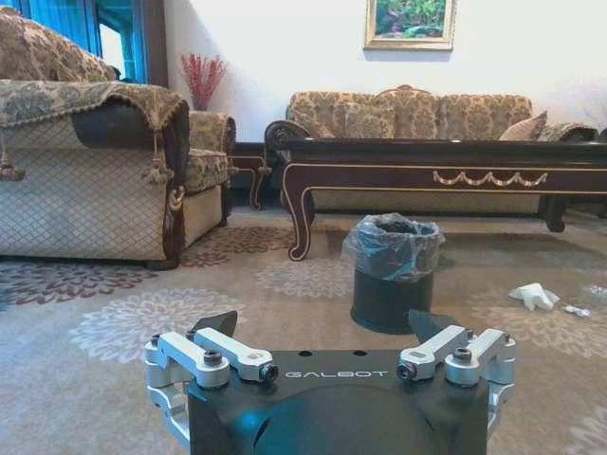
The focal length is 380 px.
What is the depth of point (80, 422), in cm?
63.8
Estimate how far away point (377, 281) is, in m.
0.961
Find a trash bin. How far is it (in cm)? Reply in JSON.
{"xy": [391, 248], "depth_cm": 92.4}
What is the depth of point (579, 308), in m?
1.142
